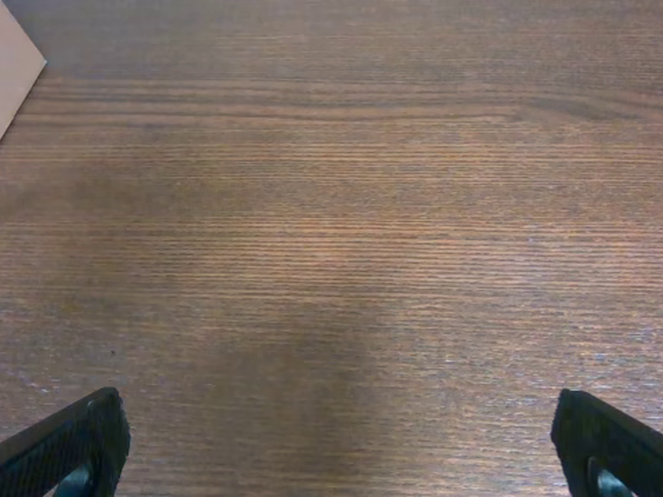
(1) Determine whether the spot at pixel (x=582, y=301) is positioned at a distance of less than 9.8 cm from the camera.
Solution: No.
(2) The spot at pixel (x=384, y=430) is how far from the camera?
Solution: Approx. 16.9 cm.
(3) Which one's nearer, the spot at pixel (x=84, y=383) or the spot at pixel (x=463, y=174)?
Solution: The spot at pixel (x=84, y=383).
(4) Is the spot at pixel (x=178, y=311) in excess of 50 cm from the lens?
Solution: No.
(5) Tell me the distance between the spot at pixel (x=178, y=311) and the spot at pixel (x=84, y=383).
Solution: Approx. 4.6 cm.
